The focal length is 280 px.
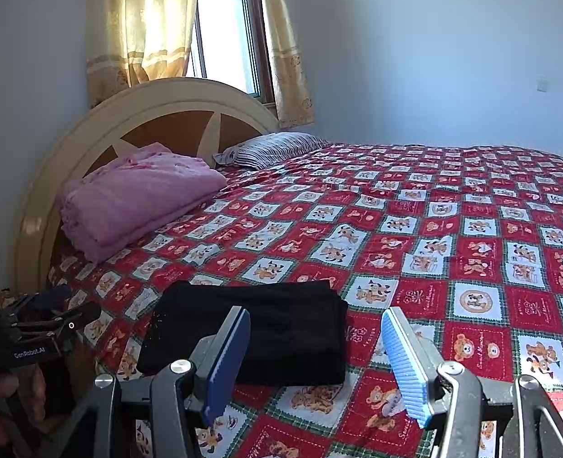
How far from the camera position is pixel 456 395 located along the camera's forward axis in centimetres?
5.7

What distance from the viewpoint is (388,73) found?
1.98 metres

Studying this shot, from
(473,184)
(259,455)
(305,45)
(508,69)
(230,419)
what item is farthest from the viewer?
(305,45)

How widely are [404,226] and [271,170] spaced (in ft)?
2.46

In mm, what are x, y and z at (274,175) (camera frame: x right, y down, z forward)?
(-32, -216, 1123)

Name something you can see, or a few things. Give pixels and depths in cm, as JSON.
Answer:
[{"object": "pants", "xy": [266, 330], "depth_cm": 34.1}, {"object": "bedspread", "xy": [493, 266], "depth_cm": 37.9}]

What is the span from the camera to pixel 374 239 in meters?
0.56

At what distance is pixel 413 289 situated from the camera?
395 millimetres

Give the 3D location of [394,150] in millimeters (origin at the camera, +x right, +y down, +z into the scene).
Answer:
(577, -413, 1319)

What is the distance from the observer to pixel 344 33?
198.4cm

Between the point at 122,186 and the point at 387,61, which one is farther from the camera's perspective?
the point at 387,61

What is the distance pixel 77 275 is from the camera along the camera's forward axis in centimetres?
68.0

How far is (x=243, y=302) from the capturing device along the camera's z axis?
390 millimetres

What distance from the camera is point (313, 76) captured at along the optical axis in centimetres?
233.0

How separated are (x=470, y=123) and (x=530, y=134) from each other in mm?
555

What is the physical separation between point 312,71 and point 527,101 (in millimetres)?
1940

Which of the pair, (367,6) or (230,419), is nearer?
(230,419)

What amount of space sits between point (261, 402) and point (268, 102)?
6.778 ft
